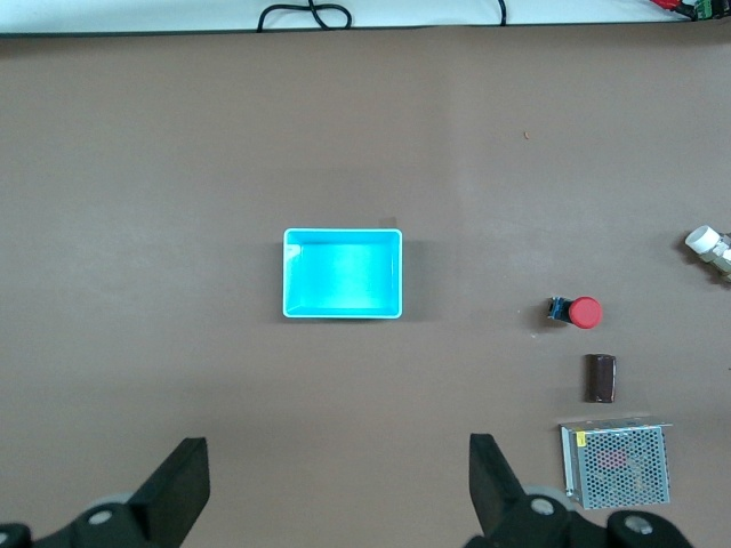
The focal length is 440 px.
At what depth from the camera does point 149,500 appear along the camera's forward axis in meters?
0.11

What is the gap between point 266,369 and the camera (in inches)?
23.73

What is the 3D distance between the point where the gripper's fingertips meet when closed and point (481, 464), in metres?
0.06

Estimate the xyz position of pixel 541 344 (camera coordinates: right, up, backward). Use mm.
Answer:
(234, -88, -598)

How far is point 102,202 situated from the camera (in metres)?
0.61

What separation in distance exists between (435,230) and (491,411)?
0.843ft

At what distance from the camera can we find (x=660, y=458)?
22.30 inches

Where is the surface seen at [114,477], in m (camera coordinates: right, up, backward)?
(-0.348, -0.272, -0.600)

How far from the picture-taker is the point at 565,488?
1.935 ft

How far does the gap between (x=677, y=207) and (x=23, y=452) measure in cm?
95.9

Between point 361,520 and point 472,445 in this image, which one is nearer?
point 472,445

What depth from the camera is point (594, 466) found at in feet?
1.85

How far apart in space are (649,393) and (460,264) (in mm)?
308

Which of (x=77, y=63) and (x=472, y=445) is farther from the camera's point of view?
(x=77, y=63)

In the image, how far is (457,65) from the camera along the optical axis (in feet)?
2.01

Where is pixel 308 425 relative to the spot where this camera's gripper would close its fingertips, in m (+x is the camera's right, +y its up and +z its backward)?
(-0.071, -0.136, -0.435)

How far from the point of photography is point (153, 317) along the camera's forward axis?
60.8 cm

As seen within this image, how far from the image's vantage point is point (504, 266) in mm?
603

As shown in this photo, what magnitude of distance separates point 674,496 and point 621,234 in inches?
14.03

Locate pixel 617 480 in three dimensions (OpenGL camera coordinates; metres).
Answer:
(0.320, -0.260, -0.566)

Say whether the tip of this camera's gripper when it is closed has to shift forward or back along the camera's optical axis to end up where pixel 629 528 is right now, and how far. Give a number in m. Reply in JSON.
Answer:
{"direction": "back", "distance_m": 0.070}

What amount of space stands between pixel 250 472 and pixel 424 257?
37.5 centimetres

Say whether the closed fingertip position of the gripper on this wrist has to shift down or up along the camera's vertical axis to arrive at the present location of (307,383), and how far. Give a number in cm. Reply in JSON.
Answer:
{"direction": "down", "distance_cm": 7.9}

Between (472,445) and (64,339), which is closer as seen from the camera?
(472,445)

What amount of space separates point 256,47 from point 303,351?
1.412 ft
